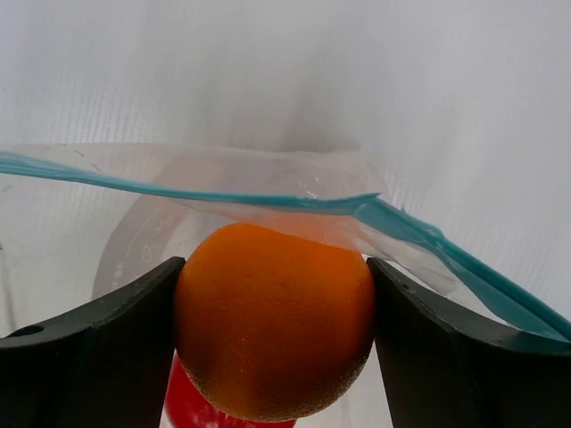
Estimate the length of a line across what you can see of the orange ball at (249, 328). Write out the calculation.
True span: about 6.5 cm
Edges: (175, 322), (373, 339)
Apparent span = sqrt((373 - 175)^2 + (339 - 322)^2) = 199 px
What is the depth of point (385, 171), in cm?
21.7
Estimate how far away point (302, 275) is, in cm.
10.6
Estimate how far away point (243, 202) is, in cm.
22.0
